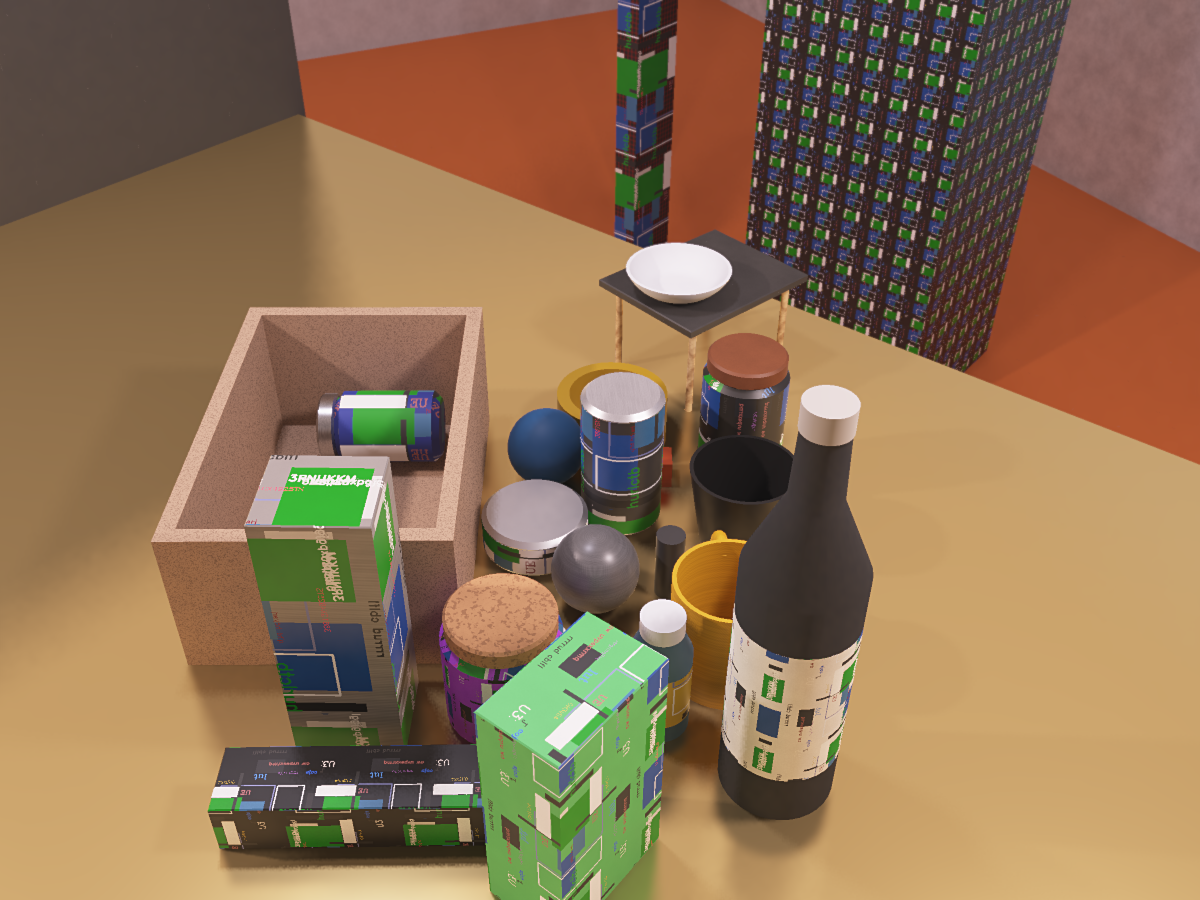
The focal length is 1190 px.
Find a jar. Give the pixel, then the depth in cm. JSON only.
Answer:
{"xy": [491, 640], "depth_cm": 75.6}

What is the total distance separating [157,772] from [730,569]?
413mm

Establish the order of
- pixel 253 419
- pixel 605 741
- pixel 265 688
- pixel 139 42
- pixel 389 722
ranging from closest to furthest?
1. pixel 605 741
2. pixel 389 722
3. pixel 265 688
4. pixel 253 419
5. pixel 139 42

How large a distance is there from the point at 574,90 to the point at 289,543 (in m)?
3.341

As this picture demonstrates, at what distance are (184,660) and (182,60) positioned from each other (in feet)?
3.046

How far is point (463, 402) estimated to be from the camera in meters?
0.919

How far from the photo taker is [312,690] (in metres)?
0.762

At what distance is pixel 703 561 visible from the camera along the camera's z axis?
0.850m

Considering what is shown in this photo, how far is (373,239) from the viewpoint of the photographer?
1381mm

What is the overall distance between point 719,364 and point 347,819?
0.439 metres

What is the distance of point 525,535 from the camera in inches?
36.42

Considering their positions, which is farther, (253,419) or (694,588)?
(253,419)

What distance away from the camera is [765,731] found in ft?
2.350

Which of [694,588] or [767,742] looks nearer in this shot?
[767,742]

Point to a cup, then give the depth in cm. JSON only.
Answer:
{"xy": [737, 480], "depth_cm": 96.9}

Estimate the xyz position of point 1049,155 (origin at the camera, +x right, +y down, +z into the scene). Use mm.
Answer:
(1247, -817, 3314)

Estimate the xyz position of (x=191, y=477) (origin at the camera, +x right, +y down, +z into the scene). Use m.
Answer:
(-0.289, 0.019, 0.845)

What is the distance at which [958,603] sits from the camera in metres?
0.918

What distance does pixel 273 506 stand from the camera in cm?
69.0
